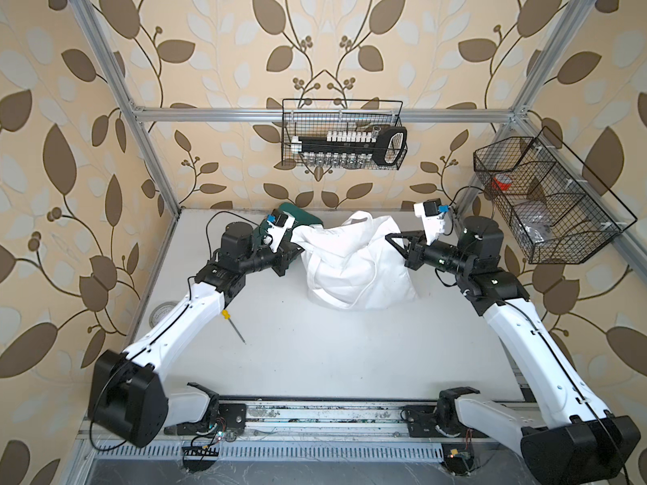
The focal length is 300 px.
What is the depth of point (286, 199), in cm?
122.7
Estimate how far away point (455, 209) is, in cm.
125.3
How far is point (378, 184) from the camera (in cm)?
117.3
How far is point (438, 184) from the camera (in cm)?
116.9
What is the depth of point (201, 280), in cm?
57.0
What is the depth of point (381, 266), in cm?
75.2
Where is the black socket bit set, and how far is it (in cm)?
(387, 146), 85.2 cm
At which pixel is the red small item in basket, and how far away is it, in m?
(503, 181), 0.891 m
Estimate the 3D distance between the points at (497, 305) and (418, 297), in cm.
39.1
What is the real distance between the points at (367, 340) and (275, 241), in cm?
45.6
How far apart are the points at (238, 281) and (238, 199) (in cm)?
68.3
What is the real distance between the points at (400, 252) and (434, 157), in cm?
57.1
